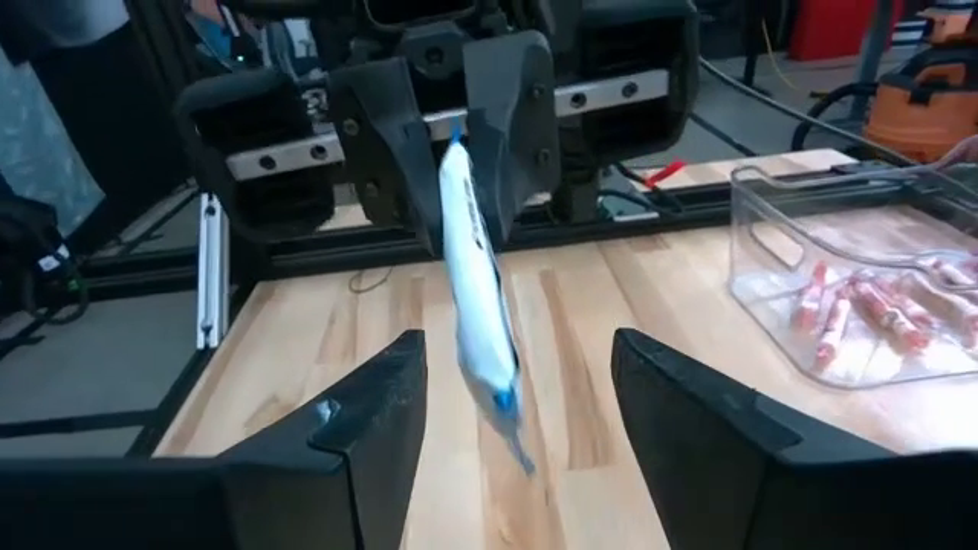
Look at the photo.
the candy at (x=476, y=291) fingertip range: 2 centimeters
